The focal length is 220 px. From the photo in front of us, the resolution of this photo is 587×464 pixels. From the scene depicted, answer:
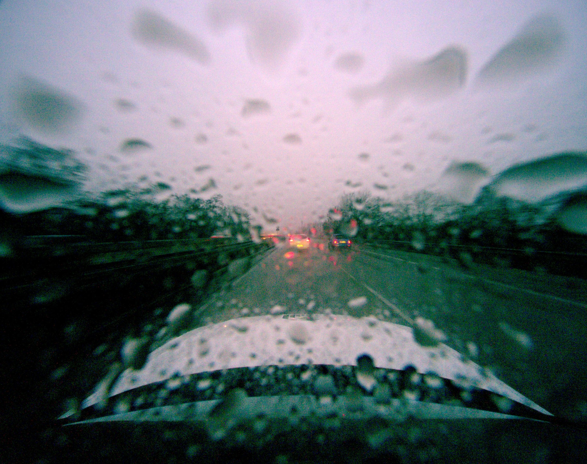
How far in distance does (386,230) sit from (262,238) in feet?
81.7

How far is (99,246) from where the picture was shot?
4.39 metres

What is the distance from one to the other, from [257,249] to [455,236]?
786 inches

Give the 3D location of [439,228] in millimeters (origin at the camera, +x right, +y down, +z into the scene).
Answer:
(16497, -256, 25553)

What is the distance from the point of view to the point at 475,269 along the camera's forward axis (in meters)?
8.72

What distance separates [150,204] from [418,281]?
3529 cm

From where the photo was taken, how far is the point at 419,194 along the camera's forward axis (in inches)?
1059

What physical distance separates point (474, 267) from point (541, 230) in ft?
42.8

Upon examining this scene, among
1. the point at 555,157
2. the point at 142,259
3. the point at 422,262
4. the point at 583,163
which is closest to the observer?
the point at 142,259

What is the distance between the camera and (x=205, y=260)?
38.2ft

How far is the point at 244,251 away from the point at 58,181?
1756 centimetres

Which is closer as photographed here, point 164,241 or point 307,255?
point 164,241

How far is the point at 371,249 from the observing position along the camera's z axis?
57.9 ft

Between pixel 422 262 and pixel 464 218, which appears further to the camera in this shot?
pixel 464 218

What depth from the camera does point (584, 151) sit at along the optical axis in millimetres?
12120

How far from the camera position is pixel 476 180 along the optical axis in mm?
16756

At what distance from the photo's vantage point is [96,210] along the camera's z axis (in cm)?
2187

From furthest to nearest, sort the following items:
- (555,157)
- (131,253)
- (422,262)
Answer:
(555,157) > (422,262) > (131,253)

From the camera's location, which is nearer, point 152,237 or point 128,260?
point 128,260

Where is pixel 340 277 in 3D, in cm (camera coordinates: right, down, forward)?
(144, 156, 742)

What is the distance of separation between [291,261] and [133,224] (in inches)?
948

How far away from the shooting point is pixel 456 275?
7.60m

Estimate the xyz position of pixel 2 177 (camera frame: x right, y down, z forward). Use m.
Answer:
(-22.24, -3.98, 16.56)
